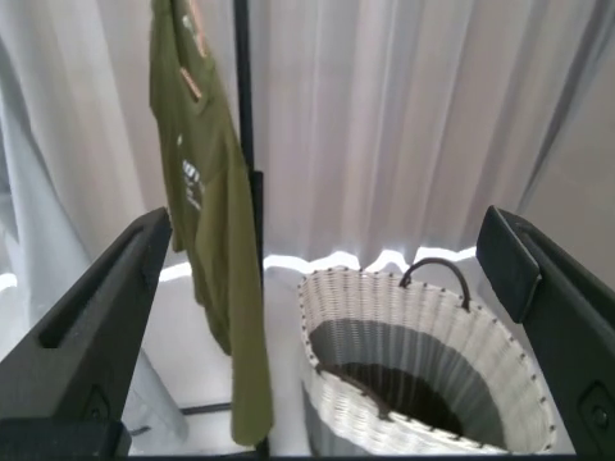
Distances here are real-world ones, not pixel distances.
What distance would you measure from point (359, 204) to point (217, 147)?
44.36 inches

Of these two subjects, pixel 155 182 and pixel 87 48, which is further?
pixel 155 182

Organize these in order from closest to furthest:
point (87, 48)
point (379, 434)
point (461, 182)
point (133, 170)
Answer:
point (379, 434)
point (87, 48)
point (133, 170)
point (461, 182)

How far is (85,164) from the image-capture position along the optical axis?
1278 millimetres

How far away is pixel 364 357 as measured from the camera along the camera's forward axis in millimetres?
1055

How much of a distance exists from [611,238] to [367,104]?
792mm

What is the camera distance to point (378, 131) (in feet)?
4.60

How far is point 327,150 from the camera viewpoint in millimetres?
1407

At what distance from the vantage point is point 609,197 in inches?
44.20

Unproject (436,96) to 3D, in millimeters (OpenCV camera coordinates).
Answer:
(434, -450, 1387)

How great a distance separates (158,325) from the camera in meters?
1.34

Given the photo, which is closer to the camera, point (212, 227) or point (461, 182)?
point (212, 227)

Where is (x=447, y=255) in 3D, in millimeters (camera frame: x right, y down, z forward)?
(618, 109, 1820)

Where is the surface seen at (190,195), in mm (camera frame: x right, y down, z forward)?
(-183, -55, 640)

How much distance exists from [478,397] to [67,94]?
131.9cm

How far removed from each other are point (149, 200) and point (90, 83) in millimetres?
408

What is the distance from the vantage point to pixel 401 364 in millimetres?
1026

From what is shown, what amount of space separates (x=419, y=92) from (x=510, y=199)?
0.68m

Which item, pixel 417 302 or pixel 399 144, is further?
pixel 399 144

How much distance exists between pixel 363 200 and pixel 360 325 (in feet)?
2.13

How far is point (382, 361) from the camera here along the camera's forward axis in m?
1.05

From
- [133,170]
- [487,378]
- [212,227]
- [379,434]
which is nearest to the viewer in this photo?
[212,227]

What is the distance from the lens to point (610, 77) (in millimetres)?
1130
